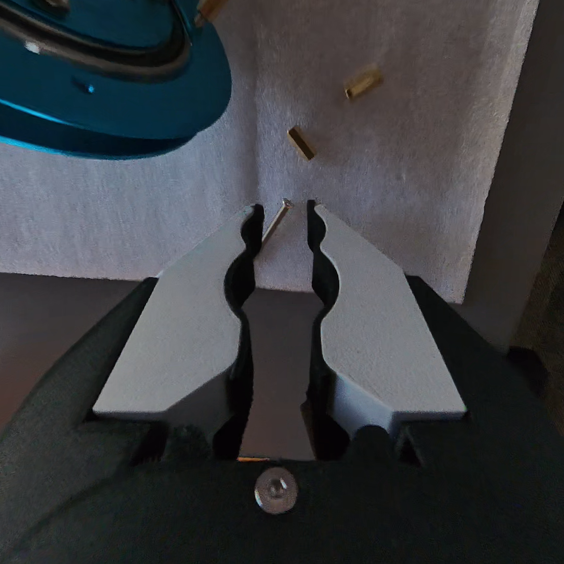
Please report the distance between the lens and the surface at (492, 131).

The distance from the camera to the surface at (492, 131) is 14.3 cm.

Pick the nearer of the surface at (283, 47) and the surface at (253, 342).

Between the surface at (283, 47) and the surface at (253, 342), the one more in the foreground is the surface at (283, 47).

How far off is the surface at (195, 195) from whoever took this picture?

In camera coordinates, the surface at (195, 195) has a depth of 16.7 cm.

